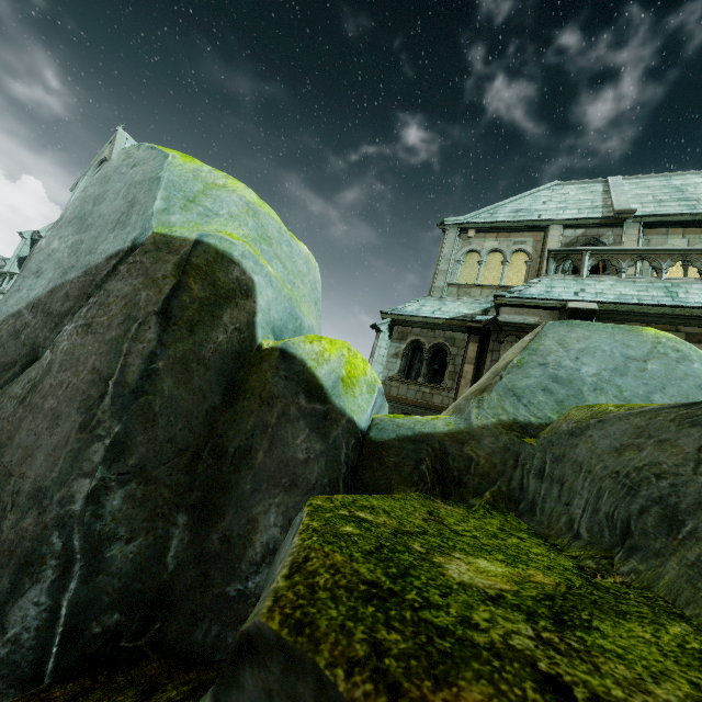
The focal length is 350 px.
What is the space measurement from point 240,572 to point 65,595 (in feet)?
2.42

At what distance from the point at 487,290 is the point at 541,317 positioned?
493 cm

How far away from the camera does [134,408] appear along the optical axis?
1.80 meters

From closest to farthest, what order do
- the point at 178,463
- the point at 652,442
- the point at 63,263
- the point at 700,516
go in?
the point at 700,516 < the point at 652,442 < the point at 178,463 < the point at 63,263

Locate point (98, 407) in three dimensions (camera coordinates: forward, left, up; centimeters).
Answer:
(174, 125, -28)

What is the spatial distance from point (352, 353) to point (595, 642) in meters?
2.19

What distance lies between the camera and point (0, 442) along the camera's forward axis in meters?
1.82

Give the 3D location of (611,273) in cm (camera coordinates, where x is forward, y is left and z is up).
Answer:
(1341, -996, 296)

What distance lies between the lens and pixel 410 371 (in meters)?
17.9

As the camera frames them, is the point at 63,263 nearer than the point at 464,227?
Yes

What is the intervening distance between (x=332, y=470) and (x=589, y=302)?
35.5 ft

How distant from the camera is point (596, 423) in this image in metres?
1.60

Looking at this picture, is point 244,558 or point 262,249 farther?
point 262,249

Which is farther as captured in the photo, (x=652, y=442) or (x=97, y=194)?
(x=97, y=194)

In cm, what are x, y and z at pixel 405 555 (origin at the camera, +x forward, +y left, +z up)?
(89, -14, -52)

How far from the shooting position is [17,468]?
5.57 feet

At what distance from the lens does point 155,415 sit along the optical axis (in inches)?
73.9

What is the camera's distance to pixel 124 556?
67.0 inches

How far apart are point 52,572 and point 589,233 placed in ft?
58.3

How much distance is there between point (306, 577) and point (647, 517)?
115 cm

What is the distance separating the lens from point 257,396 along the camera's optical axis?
2246 millimetres

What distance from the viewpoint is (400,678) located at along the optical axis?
45 centimetres

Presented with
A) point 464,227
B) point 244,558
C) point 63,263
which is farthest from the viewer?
point 464,227
